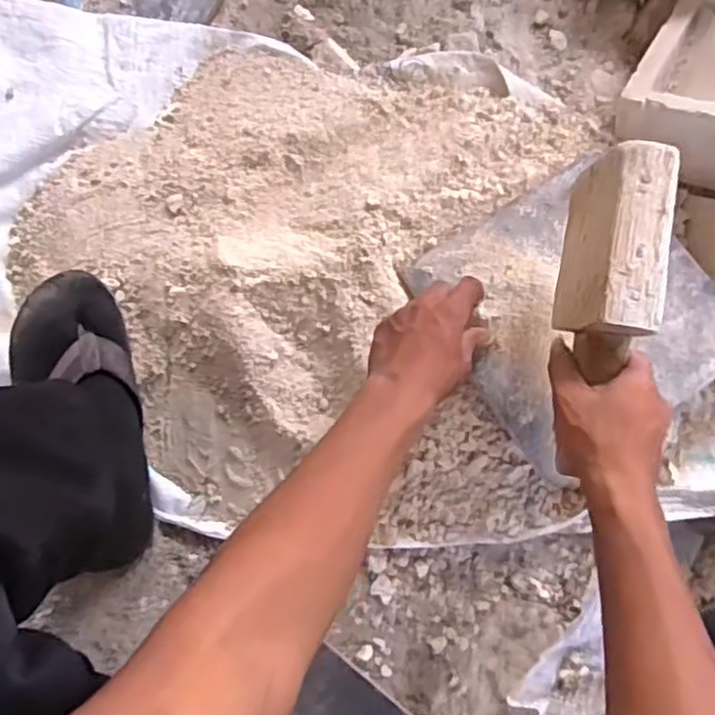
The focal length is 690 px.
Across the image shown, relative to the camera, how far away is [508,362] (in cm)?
65.1

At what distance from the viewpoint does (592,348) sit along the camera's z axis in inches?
21.57

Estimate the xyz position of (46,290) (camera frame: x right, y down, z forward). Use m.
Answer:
(-0.293, -0.066, 0.633)

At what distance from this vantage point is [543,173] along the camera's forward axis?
0.70 m

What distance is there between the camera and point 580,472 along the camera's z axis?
1.658 feet

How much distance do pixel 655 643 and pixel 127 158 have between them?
61.8cm

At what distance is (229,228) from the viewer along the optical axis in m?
0.66

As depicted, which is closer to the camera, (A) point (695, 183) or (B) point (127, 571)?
(B) point (127, 571)

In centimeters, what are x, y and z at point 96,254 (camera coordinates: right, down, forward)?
(-26.0, -10.6, 66.7)

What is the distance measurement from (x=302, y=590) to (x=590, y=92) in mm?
637

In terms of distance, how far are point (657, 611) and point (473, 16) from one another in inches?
24.99

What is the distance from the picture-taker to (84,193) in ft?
2.24

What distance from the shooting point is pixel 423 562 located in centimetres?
69.1

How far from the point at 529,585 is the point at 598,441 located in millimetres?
252

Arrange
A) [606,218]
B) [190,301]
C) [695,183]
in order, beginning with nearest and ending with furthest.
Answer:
1. [606,218]
2. [190,301]
3. [695,183]

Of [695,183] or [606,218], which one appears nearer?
[606,218]

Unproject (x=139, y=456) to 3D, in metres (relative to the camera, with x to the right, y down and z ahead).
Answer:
(-0.192, 0.083, 0.610)

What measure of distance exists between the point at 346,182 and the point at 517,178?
173 mm

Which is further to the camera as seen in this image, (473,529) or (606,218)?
(473,529)

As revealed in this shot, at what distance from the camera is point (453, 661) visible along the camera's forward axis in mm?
674

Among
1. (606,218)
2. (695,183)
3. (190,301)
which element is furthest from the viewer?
(695,183)

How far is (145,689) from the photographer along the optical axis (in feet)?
0.97

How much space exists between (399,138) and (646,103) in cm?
24.9
